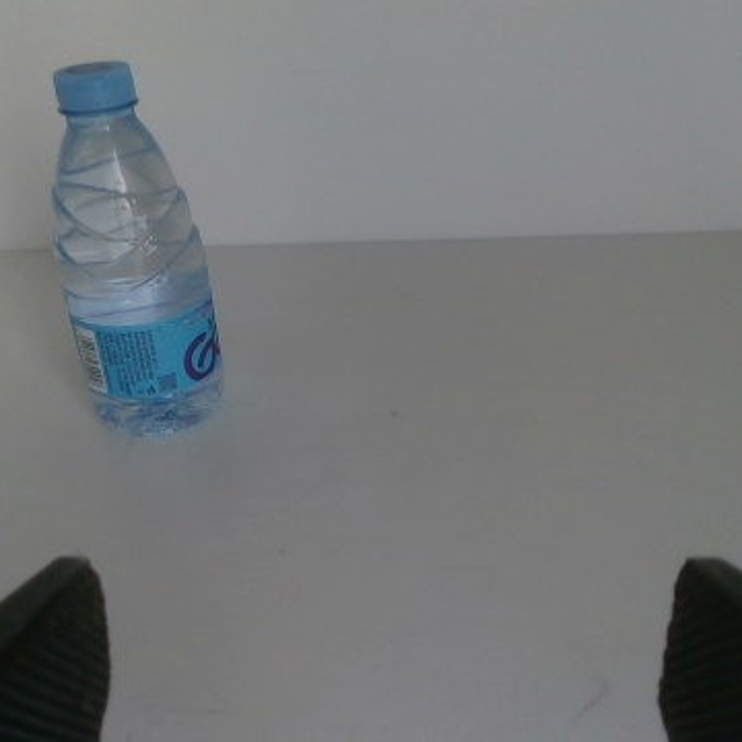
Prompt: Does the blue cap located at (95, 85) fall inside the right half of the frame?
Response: no

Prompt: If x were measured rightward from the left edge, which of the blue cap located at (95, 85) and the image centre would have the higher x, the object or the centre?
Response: the centre

